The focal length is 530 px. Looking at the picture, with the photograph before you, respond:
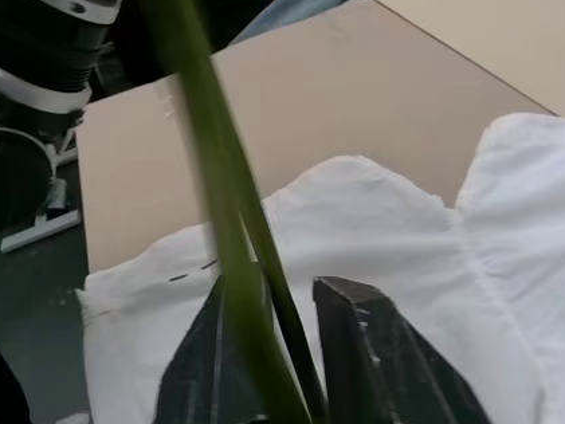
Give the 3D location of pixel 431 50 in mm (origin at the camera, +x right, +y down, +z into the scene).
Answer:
(148, -161, 549)

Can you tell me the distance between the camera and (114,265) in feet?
1.363

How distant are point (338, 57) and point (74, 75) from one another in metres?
0.367

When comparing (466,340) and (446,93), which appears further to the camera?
(446,93)

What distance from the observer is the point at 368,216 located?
1.235ft

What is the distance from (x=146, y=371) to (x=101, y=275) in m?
0.104

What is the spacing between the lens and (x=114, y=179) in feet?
1.642

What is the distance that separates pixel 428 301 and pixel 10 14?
268 mm

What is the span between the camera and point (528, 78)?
47.0 cm

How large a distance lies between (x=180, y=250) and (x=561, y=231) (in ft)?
0.833

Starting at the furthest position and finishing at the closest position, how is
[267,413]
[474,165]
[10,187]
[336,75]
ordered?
[336,75] → [474,165] → [10,187] → [267,413]

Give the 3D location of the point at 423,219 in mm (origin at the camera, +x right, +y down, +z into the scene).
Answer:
(94, 5, 361)

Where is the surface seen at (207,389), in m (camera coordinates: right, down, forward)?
(-0.009, 0.022, 0.064)

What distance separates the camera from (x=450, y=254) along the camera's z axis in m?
0.334

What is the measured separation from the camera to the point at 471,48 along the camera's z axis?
53.2 cm

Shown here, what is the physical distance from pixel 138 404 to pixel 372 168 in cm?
23.9

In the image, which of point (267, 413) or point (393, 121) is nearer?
point (267, 413)

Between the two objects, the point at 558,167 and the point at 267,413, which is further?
the point at 558,167

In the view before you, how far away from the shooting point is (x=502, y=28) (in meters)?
0.550

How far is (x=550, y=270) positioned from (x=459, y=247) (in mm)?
53

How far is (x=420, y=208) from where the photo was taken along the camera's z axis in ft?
1.210

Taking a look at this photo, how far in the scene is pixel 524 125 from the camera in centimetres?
39.6

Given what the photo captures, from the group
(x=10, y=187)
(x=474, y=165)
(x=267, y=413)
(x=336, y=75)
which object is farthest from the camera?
(x=336, y=75)
